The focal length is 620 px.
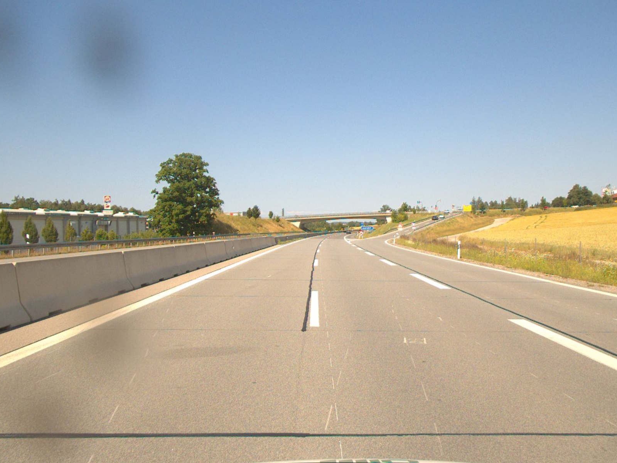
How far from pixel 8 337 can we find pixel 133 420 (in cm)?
502

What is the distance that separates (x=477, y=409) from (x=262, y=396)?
1.93m

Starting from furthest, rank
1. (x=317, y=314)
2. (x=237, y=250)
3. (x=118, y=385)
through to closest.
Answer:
(x=237, y=250) > (x=317, y=314) > (x=118, y=385)

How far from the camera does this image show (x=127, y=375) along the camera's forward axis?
21.6 feet

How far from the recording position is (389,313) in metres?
11.7

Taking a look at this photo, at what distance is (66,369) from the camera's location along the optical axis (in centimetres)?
701

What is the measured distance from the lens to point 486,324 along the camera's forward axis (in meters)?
10.4

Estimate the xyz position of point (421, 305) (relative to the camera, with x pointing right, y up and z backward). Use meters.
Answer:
(2.38, -1.48, -13.03)

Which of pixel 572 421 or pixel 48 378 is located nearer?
pixel 572 421

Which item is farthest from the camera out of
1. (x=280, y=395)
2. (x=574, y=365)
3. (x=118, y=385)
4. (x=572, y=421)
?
(x=574, y=365)

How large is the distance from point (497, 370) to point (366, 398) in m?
1.91

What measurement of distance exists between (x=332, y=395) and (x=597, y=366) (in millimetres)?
3370

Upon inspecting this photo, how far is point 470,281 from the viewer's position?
758 inches

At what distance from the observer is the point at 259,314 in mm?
11349

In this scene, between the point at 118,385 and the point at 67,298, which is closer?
the point at 118,385

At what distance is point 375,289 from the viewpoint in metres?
16.3

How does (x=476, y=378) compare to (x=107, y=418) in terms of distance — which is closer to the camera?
(x=107, y=418)

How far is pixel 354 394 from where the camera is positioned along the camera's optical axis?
587 cm

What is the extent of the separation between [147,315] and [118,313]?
670 millimetres

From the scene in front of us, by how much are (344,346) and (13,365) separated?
156 inches

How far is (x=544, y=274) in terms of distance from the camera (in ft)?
75.2

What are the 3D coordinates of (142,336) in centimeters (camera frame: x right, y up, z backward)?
(-238, -144, -910)

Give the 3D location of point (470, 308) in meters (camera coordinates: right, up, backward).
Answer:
(3.25, -1.48, -12.41)
